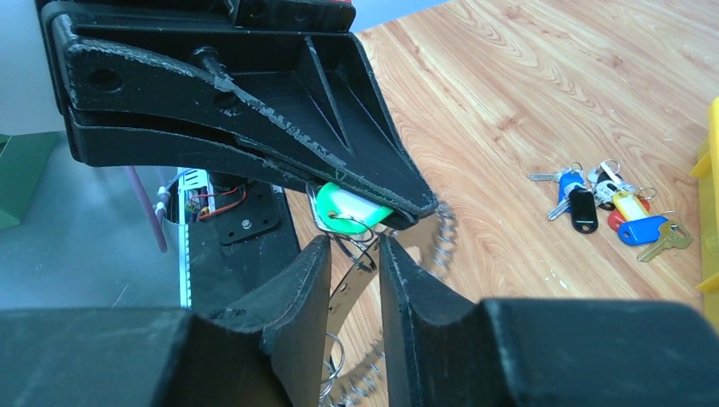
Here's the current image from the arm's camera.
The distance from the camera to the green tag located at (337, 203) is 0.13 meters.
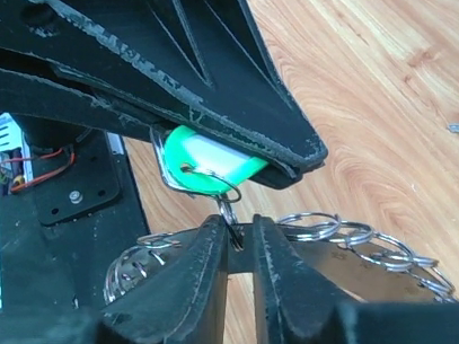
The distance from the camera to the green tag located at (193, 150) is 0.13 meters.
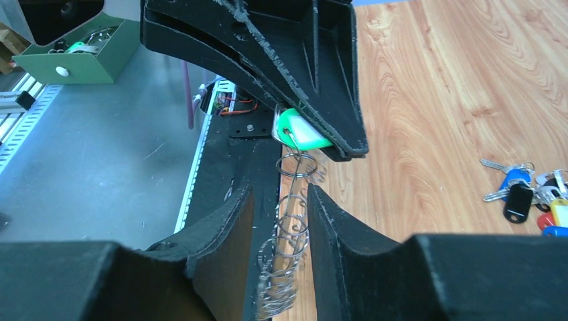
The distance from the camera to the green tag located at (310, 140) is 0.14 meters.
